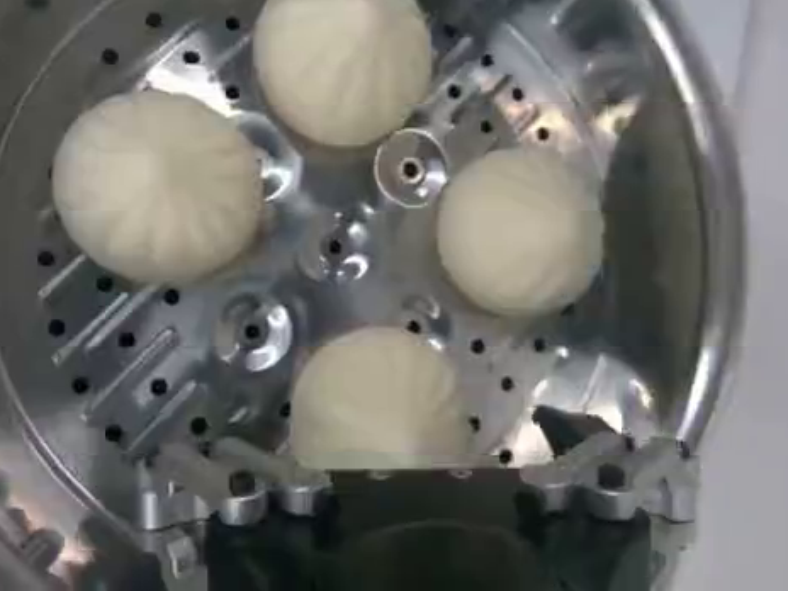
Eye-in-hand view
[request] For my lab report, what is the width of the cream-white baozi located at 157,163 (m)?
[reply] 0.071 metres
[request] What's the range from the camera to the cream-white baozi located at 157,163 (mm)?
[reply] 185 millimetres
